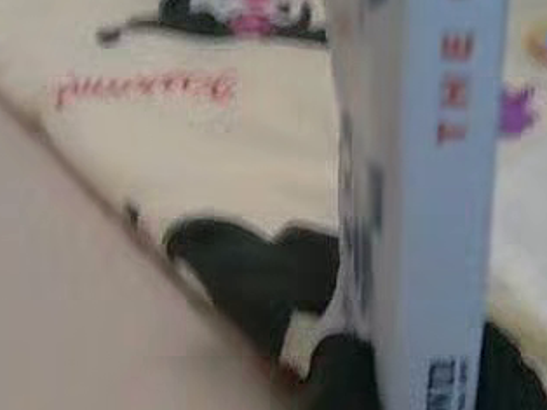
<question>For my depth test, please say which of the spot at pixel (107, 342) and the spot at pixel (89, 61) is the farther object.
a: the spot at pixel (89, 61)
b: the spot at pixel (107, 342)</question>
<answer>a</answer>
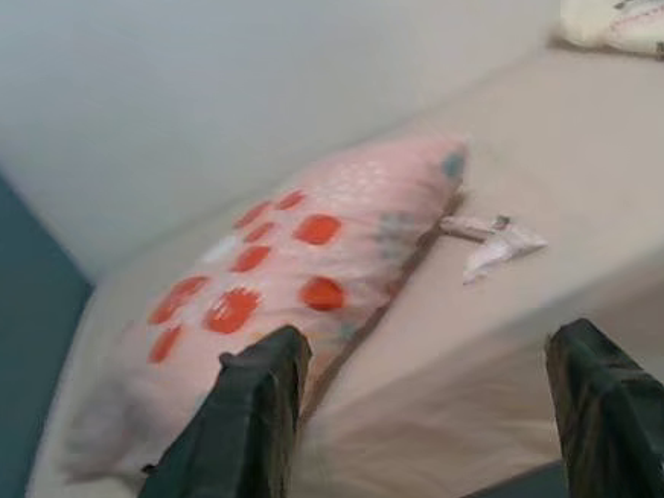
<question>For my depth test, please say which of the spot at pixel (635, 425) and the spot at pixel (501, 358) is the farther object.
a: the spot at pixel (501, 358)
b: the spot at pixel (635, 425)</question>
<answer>a</answer>
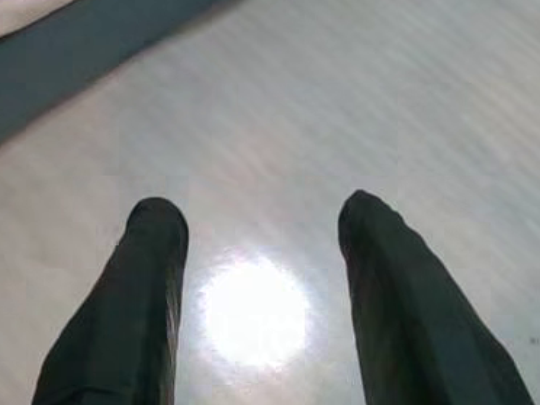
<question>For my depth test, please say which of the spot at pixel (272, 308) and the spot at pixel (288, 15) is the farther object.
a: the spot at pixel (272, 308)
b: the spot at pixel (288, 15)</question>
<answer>b</answer>
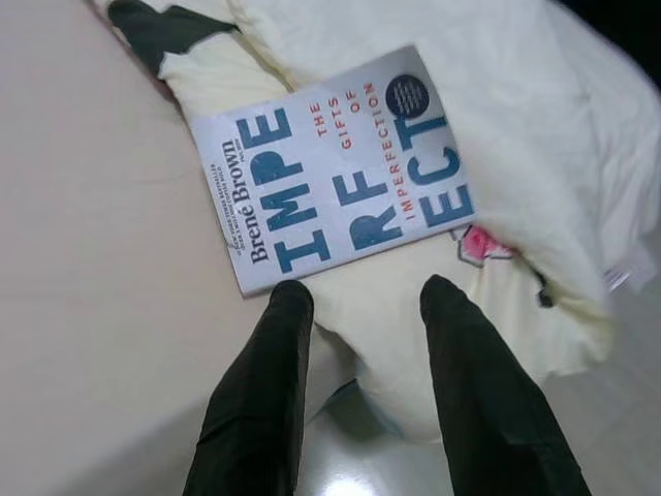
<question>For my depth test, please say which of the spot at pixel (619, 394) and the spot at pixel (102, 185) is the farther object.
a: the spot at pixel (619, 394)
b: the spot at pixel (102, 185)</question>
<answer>a</answer>
